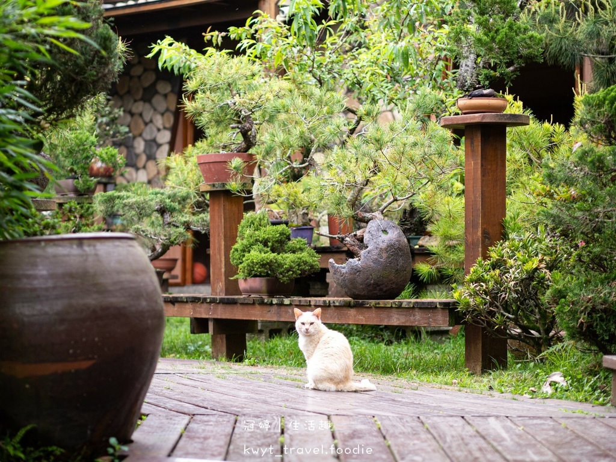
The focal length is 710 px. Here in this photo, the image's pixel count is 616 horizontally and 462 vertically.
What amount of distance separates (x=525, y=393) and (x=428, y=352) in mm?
1792

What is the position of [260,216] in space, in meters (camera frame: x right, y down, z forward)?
(-0.37, -0.11, 5.51)

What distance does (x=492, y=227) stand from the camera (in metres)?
4.54

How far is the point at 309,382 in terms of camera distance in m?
3.86

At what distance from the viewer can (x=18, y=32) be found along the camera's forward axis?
2.33m

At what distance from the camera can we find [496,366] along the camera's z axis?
14.8ft

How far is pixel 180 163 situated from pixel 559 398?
4.43 m

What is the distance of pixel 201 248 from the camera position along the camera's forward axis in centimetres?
1059

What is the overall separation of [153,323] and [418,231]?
472 cm

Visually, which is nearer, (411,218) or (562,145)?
(562,145)

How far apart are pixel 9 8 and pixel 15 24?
5cm

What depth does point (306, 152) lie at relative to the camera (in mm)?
6441

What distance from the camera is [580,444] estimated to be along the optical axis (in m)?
2.49

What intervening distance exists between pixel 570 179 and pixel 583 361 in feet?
3.47

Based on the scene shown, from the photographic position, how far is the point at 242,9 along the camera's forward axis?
29.1 feet

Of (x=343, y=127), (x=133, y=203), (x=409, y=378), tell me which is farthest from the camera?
(x=133, y=203)

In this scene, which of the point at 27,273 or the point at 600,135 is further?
the point at 600,135

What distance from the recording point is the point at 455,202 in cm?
526

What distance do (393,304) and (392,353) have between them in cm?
102

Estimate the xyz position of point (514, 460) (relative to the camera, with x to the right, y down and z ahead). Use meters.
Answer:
(0.67, 0.74, 2.29)

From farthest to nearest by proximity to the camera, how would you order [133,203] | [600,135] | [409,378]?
[133,203] → [409,378] → [600,135]

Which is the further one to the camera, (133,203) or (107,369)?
(133,203)

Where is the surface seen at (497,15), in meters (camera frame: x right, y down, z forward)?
(1.30, -1.48, 4.86)
